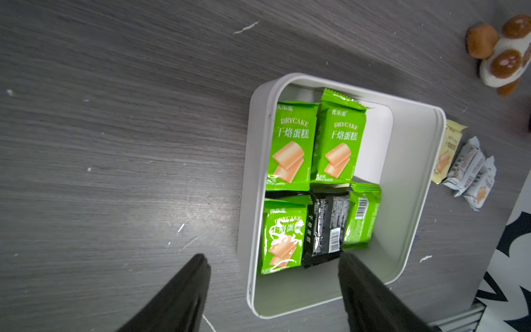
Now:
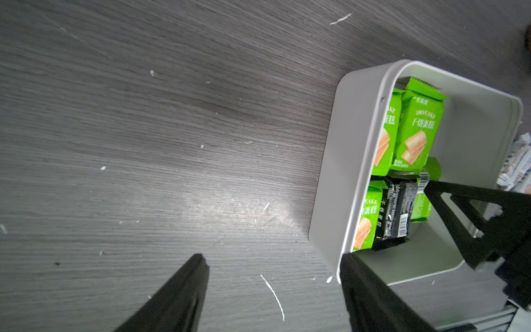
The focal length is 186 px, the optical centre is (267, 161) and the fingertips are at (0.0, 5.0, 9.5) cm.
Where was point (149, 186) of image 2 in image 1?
[25, 216]
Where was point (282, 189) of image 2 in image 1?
[198, 209]
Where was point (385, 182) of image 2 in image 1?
[311, 197]
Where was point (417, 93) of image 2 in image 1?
[334, 104]
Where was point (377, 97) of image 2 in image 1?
[266, 114]
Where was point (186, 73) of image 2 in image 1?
[56, 91]
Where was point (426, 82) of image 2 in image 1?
[344, 92]
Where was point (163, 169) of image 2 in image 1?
[42, 197]
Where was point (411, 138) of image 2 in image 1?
[332, 152]
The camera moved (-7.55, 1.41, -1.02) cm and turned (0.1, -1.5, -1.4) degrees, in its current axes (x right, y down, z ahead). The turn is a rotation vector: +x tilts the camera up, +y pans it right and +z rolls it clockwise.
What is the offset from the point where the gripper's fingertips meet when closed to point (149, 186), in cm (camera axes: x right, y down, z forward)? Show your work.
Match in image 1: (25, 216)
Lens distortion: small
Corrected for the turn = (25, 216) rotated by (-0.1, 1.5, 1.4) degrees = (36, 209)
Parallax in x = 36 - 149 = -113 px
Pixels from centre = 36 - 267 = -231 px
Depth = (focal length * move right - pixels from centre * move ahead) / parallax = (186 * (-7.55) - (-231) * (-1.02)) / (-113) = (-1404.3 - 235.62) / (-113) = -1639.92 / (-113) = 14.5 cm
Right of the camera = (x - centre x) * depth / focal length = (149 - 267) * 14.5 / 186 = -9.2 cm
Down from the camera = (y - centre y) * depth / focal length = (186 - 161) * 14.5 / 186 = 1.9 cm
From the fingertips = (right, down, depth) - fingertips = (-9.2, 1.9, 14.5) - (0.0, 5.0, 9.5) = (-9.2, -3.1, 5.0) cm
Would closing now pinch that exact spot? no
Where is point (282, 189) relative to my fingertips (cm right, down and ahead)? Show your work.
Match in image 1: (198, 209)
Lens distortion: small
Corrected for the turn = (198, 209) rotated by (-0.1, 1.5, 1.4) degrees = (202, 207)
Parallax in x = 202 - 282 = -80 px
Pixels from centre = 202 - 267 = -65 px
Depth = (focal length * move right - pixels from centre * move ahead) / parallax = (186 * (-7.55) - (-65) * (-1.02)) / (-80) = (-1404.3 - 66.3) / (-80) = -1470.6 / (-80) = 18.4 cm
Right of the camera: about 1.5 cm
Down from the camera: about 2.6 cm
From the fingertips = (right, down, depth) - fingertips = (1.5, 2.6, 18.4) - (0.0, 5.0, 9.5) = (1.5, -2.4, 8.9) cm
Would closing now pinch that exact spot? no
